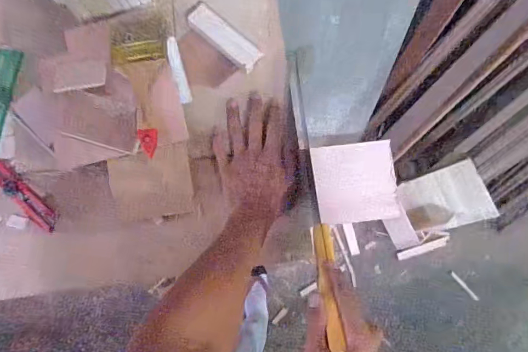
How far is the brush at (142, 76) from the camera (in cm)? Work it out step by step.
Edge pixels: (151, 15), (151, 157)
Real size parallel to the image plane: about 18.4 cm
Size in pixels = 157 - 15 = 142 px
Focal length: about 360 px
Depth = focal length * real size / size in pixels = 360 * 18.4 / 142 = 46.6 cm
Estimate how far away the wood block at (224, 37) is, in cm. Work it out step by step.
Edge pixels: (190, 9), (256, 64)
Real size parallel to the image plane: about 12.2 cm
Size in pixels = sqrt((256 - 190)^2 + (64 - 9)^2) = 86 px
Depth = focal length * real size / size in pixels = 360 * 12.2 / 86 = 51.1 cm
